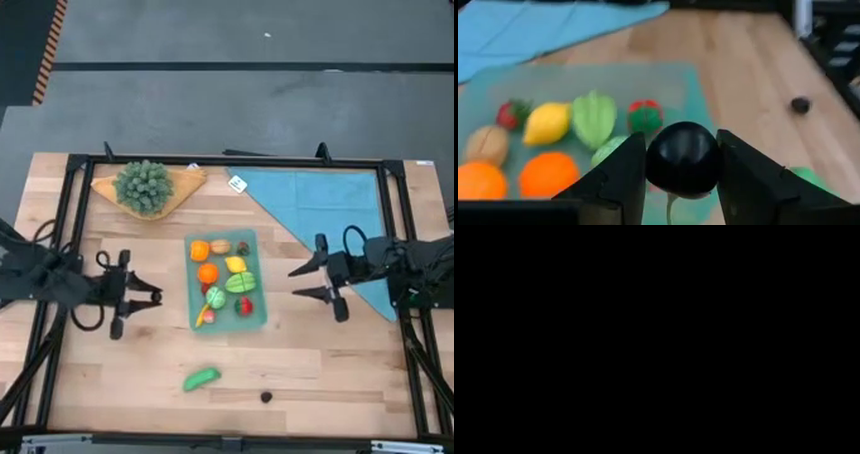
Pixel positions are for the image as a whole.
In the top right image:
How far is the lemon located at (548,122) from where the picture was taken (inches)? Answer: 12 inches
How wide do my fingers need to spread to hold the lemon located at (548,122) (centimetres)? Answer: 4 centimetres
